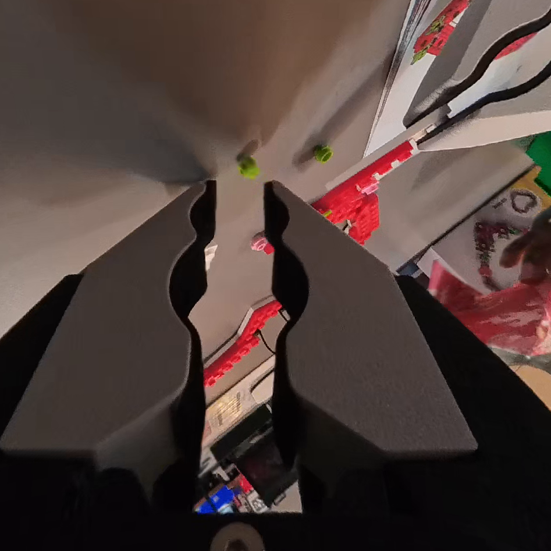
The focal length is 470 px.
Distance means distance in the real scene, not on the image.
The Euclidean distance from the spot at [322, 42] to the spot at [164, 464] measures 118 millimeters.
The distance from the camera to the spot at [173, 306] comes out to 94 millimeters.
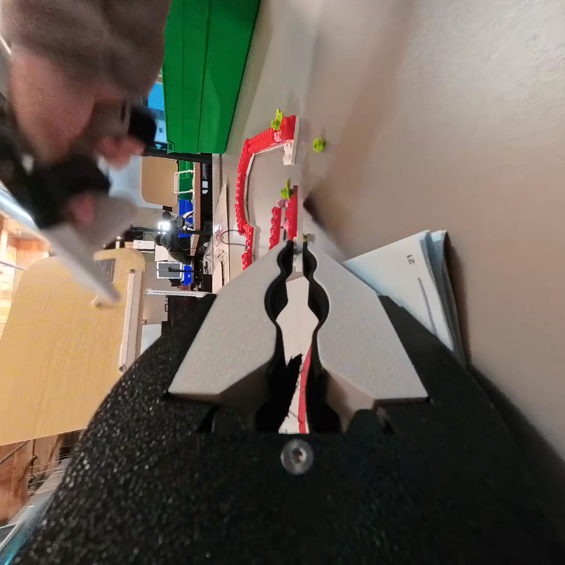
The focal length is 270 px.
The Euclidean distance from the spot at [495, 230] to the spot at [27, 490] measures 6766 millimeters.
The distance from the camera to the spot at [516, 410] comes out to 67 millimeters.
